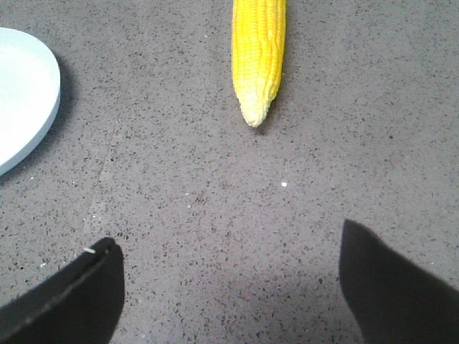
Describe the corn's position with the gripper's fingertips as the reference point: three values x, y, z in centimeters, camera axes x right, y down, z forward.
(2.5, -15.8, 19.4)

